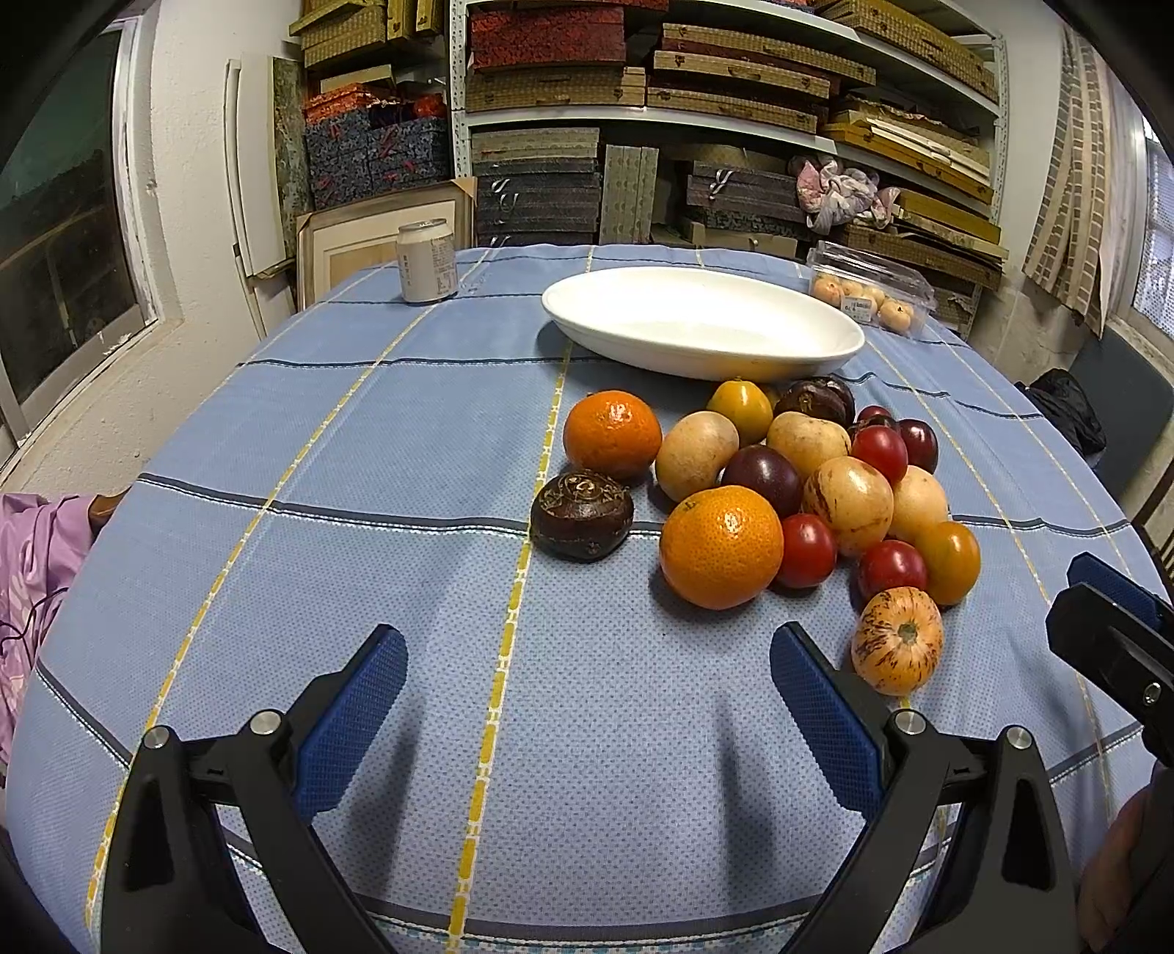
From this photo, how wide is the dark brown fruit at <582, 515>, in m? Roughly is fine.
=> 0.04 metres
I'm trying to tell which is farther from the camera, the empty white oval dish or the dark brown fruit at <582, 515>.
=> the empty white oval dish
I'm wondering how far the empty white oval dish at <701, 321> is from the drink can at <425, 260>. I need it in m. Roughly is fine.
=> 0.29 metres
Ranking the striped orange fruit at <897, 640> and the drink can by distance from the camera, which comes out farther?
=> the drink can
